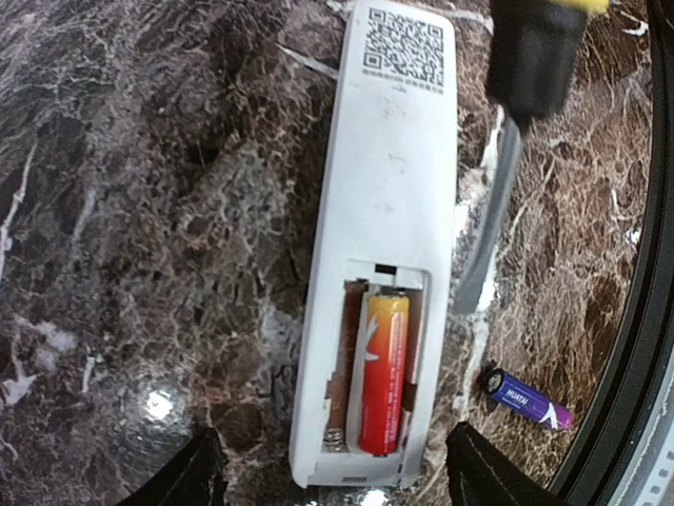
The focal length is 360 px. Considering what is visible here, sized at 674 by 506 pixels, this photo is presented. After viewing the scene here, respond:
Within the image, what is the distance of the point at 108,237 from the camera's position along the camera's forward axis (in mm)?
99

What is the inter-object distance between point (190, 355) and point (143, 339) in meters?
0.015

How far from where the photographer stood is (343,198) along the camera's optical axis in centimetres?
8.9

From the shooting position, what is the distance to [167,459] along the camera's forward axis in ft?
0.309

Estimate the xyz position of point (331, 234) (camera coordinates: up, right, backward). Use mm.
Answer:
(5, 1, -88)

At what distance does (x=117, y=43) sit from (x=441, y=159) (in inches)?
4.86

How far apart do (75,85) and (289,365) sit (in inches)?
4.93

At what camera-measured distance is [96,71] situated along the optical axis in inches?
4.03

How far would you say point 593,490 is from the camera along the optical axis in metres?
0.114

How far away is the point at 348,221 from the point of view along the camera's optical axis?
0.291 feet

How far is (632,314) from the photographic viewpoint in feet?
0.411

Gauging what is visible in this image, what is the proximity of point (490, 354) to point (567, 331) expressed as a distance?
0.039m

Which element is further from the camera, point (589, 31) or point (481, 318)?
point (589, 31)

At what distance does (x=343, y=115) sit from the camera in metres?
0.091

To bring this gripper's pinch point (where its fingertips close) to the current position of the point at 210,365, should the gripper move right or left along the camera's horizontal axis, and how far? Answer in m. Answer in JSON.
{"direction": "left", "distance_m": 0.037}

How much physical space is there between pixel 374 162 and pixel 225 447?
0.083 metres

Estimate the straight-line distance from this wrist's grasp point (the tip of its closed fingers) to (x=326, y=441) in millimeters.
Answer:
8

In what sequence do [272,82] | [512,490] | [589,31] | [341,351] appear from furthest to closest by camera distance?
[589,31]
[272,82]
[341,351]
[512,490]

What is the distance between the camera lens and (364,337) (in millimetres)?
88

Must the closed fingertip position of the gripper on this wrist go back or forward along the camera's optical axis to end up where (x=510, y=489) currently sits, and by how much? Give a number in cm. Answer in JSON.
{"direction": "back", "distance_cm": 3.6}

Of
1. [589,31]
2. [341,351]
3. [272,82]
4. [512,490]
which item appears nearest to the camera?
[512,490]

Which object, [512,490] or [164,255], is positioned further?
[164,255]

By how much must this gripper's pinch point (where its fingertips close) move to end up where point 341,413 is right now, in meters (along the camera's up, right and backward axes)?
(0.012, 0.001, 0.002)

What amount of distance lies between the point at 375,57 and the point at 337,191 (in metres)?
0.043

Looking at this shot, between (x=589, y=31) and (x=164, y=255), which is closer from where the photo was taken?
(x=164, y=255)

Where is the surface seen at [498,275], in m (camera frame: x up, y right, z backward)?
(-0.007, 0.059, -0.116)

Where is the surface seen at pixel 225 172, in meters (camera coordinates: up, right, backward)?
(0.025, -0.031, -0.106)
